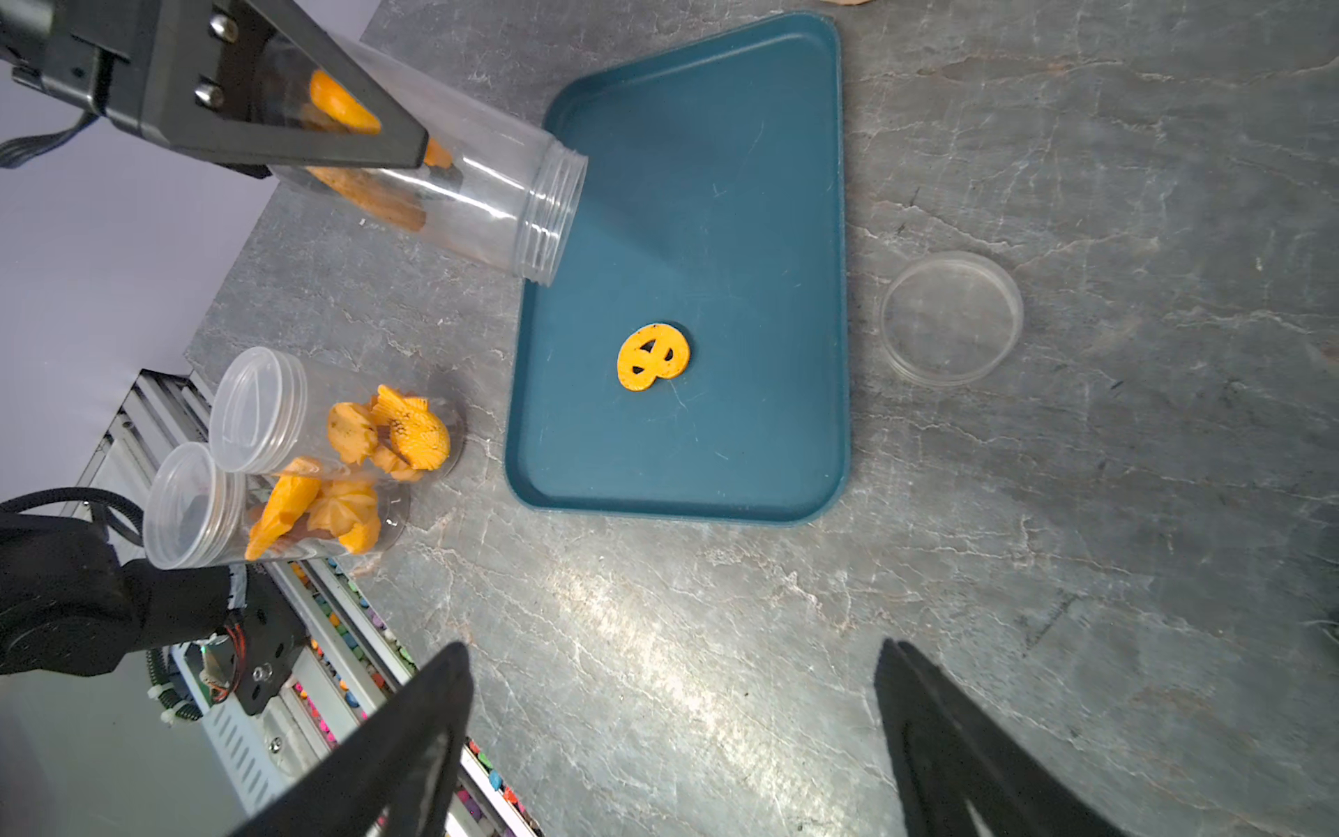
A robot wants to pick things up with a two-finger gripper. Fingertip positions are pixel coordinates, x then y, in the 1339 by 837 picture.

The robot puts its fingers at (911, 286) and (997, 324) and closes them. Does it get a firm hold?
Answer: No

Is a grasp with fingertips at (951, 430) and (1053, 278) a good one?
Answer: No

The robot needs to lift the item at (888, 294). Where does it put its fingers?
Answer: [[874, 271], [1039, 348]]

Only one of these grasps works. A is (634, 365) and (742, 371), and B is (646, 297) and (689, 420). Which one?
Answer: B

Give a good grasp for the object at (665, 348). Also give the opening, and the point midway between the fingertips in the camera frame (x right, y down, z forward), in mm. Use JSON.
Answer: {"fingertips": [[607, 377], [711, 343]], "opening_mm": 73, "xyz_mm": [-10, -28, 303]}

